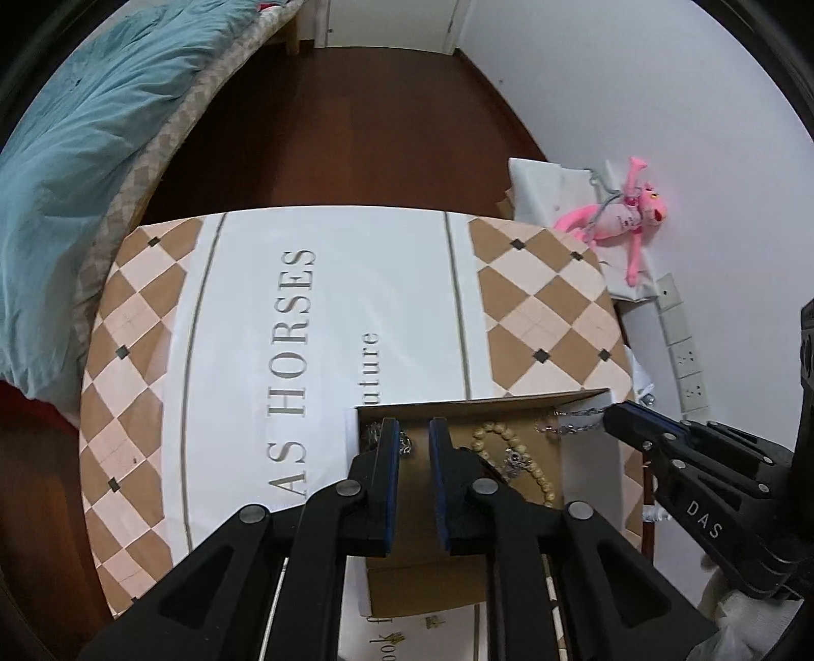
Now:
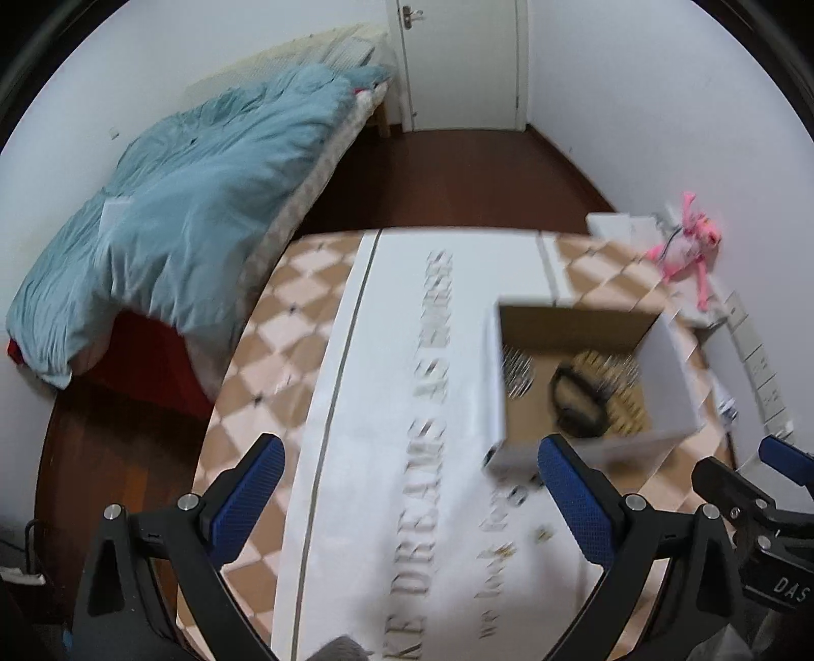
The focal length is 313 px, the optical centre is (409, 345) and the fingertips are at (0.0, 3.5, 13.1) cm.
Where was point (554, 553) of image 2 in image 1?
[448, 634]
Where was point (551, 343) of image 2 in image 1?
[442, 415]
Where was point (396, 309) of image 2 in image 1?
[237, 350]
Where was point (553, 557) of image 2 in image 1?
[449, 637]
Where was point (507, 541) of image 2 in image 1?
[395, 630]
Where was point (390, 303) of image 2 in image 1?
[230, 339]
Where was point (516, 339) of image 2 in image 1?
[386, 416]
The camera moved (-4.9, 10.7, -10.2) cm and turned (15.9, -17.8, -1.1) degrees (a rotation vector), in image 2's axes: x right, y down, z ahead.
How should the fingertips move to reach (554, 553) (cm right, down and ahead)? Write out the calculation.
In image 1: (448, 634)
Lens distortion: too large to triangulate
Depth by eye ≈ 18.6 cm
Right of the camera ≈ 11.4 cm
Down from the camera ≈ 16.4 cm
From the fingertips = (right, down, depth) − fingertips = (11.4, 16.4, 18.6) − (0.0, 3.5, 13.1) = (11.4, 12.9, 5.5) cm
Between the fingers? no
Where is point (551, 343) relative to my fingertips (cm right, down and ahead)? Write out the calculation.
In image 1: (442, 415)
Lens distortion: small
With the camera's turn undone = (442, 415) rotated by (-15.9, 17.8, 1.1) degrees = (556, 530)
Disparity in y = 530 − 343 = 187 px
Pixels from centre = 530 − 345 = 185 px
Depth = (focal length × move down − pixels from centre × move ahead) ÷ disparity = (313 × 10.7 − 185 × (-10.2)) ÷ 187 = (3349.1 − (-1887)) ÷ 187 = 5236.1 ÷ 187 = 28.0 cm
Right of the camera ≈ 13.8 cm
Down from the camera ≈ -0.1 cm
From the fingertips = (right, down, depth) − fingertips = (13.8, -0.1, 28.0) − (0.0, 3.5, 13.1) = (13.8, -3.6, 14.9) cm
Between the fingers? no
